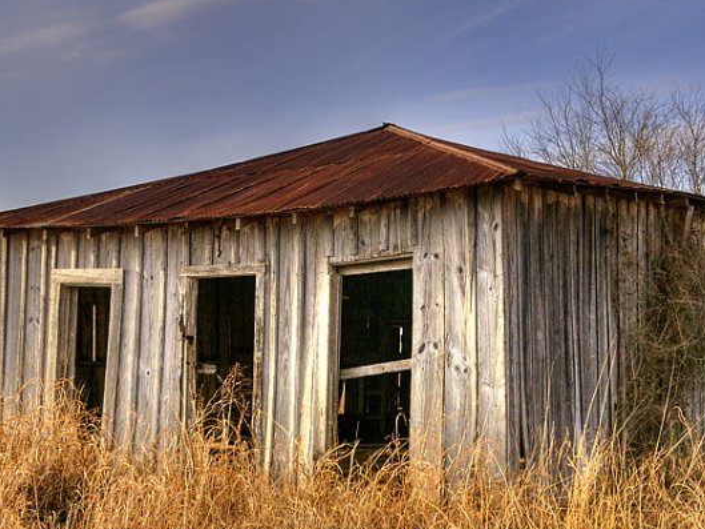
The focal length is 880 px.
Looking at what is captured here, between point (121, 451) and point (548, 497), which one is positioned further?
point (121, 451)

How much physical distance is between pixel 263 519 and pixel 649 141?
19241mm

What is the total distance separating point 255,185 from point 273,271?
164 centimetres

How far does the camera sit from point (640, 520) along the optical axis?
540 cm

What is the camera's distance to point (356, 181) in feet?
26.1

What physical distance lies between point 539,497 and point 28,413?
5.13 metres

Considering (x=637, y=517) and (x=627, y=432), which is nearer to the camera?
(x=637, y=517)

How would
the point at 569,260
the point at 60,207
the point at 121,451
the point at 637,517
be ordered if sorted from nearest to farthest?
the point at 637,517 < the point at 569,260 < the point at 121,451 < the point at 60,207

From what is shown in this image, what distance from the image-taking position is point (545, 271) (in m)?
6.94

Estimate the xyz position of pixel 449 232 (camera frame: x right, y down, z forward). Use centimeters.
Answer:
(77, -25, 696)

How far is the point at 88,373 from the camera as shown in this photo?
11.1m

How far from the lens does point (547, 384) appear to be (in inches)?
268

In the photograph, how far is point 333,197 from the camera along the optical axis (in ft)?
24.4

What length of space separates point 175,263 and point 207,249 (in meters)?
0.46

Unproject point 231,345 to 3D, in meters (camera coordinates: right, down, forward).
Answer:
(-1.50, 1.01, 10.93)

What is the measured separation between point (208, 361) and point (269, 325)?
2684mm

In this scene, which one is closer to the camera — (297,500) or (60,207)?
(297,500)

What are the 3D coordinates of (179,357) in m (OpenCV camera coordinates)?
(-1.73, 0.94, 8.86)

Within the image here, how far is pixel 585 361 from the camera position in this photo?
283 inches

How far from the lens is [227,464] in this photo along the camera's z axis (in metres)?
6.49

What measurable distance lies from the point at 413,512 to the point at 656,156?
18.5 m

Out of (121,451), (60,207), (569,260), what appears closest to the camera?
(569,260)

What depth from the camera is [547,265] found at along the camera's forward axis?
6.95 m
